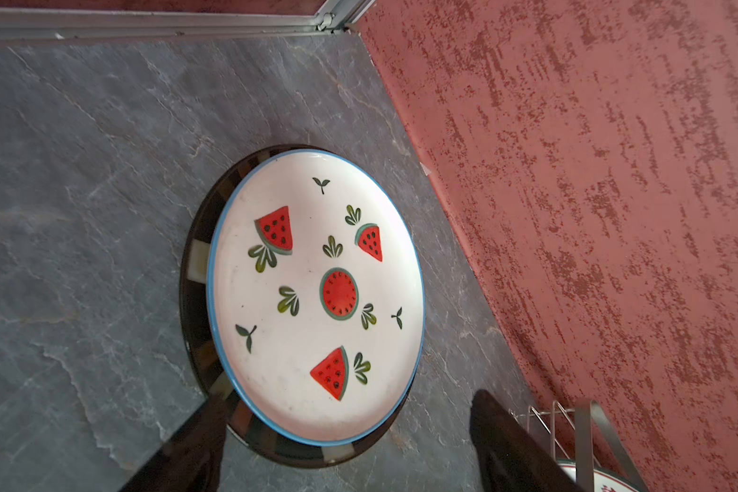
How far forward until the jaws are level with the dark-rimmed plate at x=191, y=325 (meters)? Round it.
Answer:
Roughly 0.08 m.
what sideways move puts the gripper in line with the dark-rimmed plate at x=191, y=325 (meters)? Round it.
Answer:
0.09 m left.
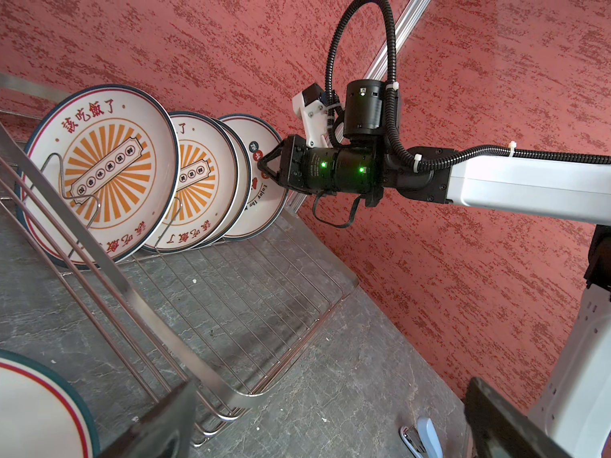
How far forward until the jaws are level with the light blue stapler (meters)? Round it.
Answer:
Roughly 0.16 m.
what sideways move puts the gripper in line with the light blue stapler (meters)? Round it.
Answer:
0.14 m right.
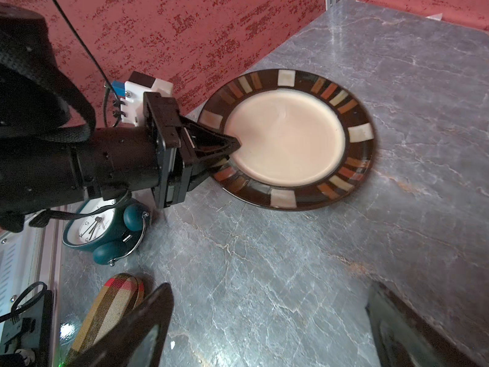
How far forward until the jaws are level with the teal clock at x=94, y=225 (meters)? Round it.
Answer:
Roughly 0.17 m.
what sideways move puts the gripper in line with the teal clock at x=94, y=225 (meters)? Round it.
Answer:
0.24 m left.
